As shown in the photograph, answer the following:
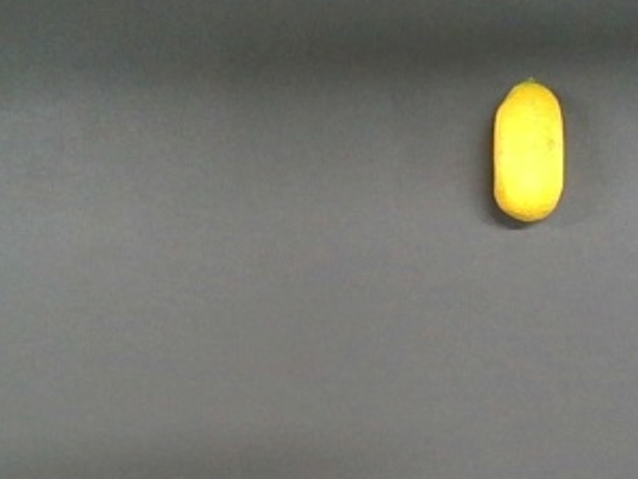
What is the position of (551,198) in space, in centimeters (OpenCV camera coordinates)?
(14.1, -2.5, 51.4)

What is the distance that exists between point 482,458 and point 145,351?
24.6 centimetres

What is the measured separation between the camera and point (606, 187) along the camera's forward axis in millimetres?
559

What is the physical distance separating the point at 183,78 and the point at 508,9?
217 mm

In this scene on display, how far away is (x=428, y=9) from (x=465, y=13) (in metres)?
0.024

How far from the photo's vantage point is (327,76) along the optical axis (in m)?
0.579

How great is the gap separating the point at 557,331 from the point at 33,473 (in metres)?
0.381

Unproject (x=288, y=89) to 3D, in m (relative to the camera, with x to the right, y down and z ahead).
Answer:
(-0.019, -0.098, 0.582)

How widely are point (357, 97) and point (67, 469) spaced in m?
0.329

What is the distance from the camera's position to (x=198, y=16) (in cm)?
58.7

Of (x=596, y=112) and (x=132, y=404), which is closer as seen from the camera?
(x=596, y=112)

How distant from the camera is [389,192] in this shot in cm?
57.6

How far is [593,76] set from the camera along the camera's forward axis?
1.835 ft

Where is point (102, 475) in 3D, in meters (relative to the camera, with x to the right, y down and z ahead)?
(-0.154, 0.168, 0.607)

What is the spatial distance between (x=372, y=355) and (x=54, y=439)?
23.3 centimetres

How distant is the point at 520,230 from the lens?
1.857ft

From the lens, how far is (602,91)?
0.558 meters

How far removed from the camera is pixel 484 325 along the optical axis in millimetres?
570

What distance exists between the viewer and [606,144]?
55.9cm
